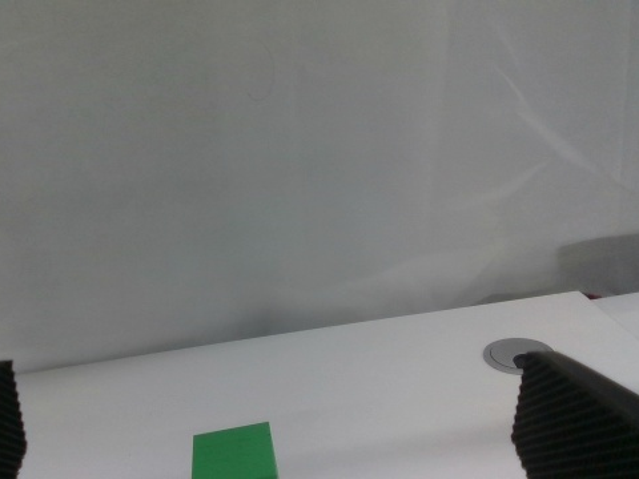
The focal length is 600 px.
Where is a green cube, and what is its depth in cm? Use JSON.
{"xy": [233, 450], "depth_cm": 37.9}
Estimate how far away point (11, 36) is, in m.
0.514
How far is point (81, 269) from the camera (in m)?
0.591
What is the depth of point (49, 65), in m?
0.525
